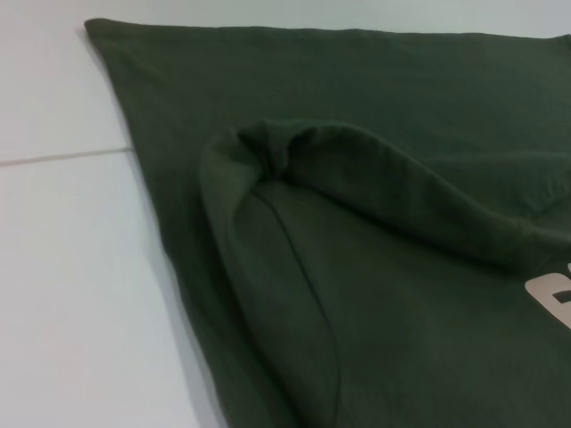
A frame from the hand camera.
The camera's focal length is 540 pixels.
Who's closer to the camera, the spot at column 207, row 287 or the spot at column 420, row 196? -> The spot at column 207, row 287.
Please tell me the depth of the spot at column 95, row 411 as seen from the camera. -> 19.9 centimeters.
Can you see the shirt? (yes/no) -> Yes.
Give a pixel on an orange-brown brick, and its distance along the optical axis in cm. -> I can't spot any orange-brown brick.
